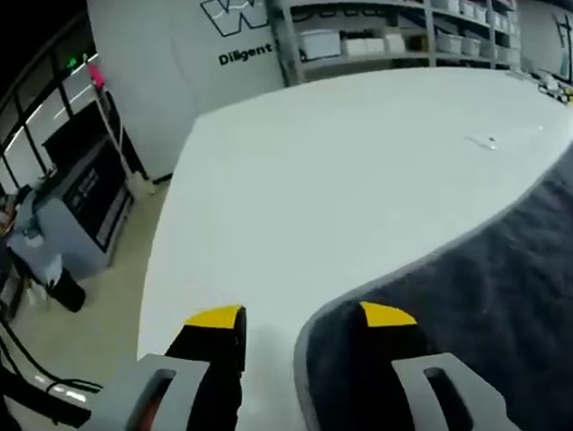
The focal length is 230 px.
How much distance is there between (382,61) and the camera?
6.891ft

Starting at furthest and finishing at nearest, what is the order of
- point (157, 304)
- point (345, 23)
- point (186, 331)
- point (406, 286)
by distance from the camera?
point (345, 23)
point (157, 304)
point (406, 286)
point (186, 331)

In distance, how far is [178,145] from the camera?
2089 millimetres

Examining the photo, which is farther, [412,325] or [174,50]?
[174,50]

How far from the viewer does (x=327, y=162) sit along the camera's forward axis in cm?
26.9

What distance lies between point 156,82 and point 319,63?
149.7 cm

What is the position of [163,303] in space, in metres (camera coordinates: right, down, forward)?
(-0.105, 0.076, 0.168)

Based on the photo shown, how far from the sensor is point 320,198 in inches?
8.77

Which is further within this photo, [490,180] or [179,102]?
[179,102]

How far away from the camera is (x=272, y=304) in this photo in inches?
5.94

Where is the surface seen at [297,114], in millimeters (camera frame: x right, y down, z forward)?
(22, -202, 431)

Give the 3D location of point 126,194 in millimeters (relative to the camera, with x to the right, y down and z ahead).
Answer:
(-1587, -184, 1891)

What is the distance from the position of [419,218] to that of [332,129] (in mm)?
222

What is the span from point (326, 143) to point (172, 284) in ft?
0.84

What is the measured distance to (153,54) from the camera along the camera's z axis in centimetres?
145.9

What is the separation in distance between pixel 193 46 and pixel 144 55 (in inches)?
19.37

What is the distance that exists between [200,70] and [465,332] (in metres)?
2.46

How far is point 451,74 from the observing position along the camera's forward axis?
22.80 inches

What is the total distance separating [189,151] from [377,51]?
2.31 meters

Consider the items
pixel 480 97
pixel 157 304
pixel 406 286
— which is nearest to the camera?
pixel 406 286

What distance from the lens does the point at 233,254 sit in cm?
19.5

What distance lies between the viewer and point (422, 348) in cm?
6.6

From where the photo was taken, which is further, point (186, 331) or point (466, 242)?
point (466, 242)
